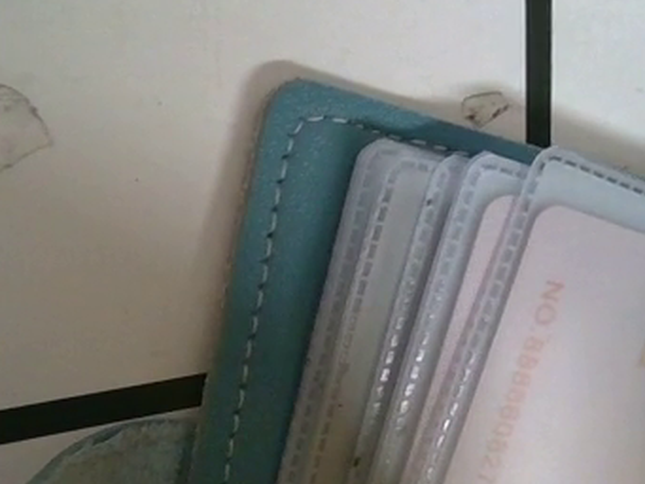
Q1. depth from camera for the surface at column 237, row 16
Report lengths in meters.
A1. Roughly 0.084 meters

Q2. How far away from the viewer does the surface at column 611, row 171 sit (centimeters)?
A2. Roughly 8.9 centimeters

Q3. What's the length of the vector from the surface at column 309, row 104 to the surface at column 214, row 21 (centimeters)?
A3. Roughly 1.3 centimeters

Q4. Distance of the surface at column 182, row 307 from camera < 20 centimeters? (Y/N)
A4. Y

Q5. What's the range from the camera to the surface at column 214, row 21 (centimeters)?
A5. Roughly 8.4 centimeters

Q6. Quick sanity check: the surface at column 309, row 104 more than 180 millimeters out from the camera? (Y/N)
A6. N

